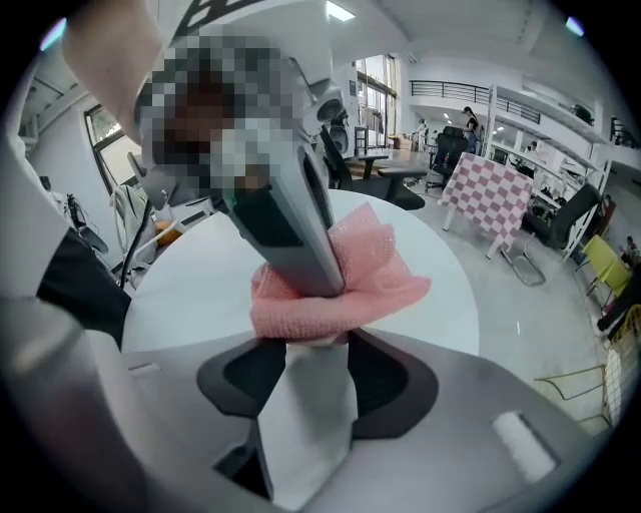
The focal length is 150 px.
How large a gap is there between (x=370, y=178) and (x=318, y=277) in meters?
1.235

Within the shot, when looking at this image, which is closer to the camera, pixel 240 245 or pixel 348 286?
pixel 348 286

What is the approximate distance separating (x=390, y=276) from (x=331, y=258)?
45 millimetres

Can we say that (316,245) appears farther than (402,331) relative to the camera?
No

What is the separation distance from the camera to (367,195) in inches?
12.35

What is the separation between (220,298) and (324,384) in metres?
0.143

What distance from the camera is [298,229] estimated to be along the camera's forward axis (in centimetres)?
6.6

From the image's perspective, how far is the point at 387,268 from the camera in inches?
3.84

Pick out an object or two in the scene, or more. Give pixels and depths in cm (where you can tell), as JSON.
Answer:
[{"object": "white remote control", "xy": [313, 426]}, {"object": "pink cloth", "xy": [350, 289], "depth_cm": 10.1}]

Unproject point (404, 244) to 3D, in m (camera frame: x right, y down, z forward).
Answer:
(0.115, -0.011, 0.189)

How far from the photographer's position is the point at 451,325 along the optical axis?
0.337ft

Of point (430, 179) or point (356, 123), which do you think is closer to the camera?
point (430, 179)

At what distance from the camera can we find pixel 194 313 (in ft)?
0.461

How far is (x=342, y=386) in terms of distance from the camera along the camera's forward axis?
85 millimetres

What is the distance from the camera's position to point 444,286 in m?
0.133

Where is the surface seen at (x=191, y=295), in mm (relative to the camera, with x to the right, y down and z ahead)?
(-167, 55, 160)

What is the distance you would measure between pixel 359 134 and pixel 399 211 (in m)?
4.689

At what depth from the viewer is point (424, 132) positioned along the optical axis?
373.9cm
